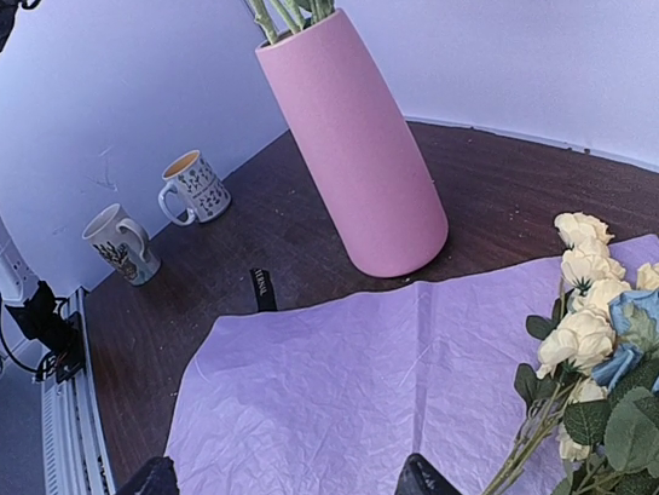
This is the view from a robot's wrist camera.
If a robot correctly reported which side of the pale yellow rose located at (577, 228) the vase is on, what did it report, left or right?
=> left
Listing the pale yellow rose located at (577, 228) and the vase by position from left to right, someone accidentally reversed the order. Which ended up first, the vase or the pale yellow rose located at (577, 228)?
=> the pale yellow rose
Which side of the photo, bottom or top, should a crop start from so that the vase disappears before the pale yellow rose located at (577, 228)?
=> top
